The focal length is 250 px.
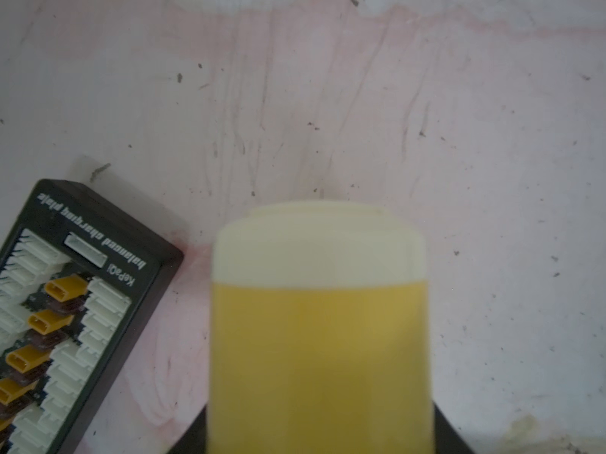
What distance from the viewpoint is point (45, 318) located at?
0.121m

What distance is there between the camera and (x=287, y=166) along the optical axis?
0.130 metres

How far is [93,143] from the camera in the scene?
0.454 ft

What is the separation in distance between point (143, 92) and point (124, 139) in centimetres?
2.5

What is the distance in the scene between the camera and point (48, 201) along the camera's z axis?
122mm

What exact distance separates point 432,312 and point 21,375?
0.194 metres

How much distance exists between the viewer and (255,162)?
131mm

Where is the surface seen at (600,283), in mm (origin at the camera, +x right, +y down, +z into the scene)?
(149, 26, 118)

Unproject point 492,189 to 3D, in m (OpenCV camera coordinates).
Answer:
(0.095, -0.018, 0.121)

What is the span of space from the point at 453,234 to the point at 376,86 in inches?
3.14

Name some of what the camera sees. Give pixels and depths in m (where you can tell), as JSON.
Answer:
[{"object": "yellow sharpener", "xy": [319, 314]}, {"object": "charging plate", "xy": [60, 314], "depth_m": 0.124}]

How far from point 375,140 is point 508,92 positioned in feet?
0.228

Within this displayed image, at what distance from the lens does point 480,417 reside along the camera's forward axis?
0.126 metres

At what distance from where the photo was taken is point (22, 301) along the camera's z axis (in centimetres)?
13.0

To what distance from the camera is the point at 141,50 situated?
134 millimetres
